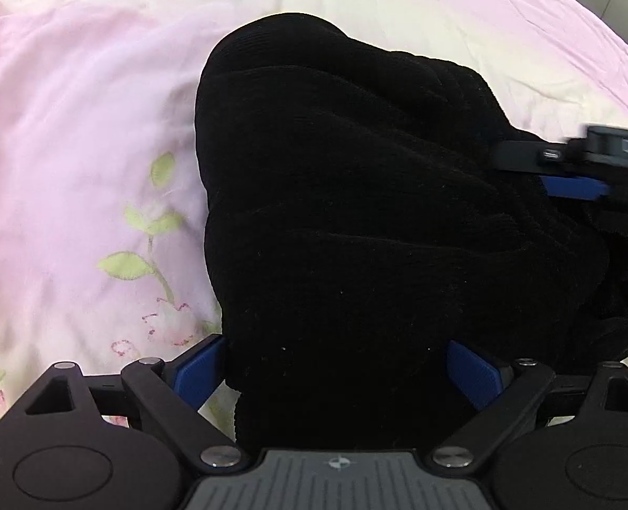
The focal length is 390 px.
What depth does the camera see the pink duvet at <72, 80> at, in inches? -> 8.2in.
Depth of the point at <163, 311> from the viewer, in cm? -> 16.4cm.
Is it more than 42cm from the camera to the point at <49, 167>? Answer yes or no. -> No.
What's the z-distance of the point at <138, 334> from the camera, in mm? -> 155mm.
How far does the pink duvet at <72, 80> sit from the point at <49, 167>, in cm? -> 7.7cm.
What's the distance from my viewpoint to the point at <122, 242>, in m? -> 0.173m.
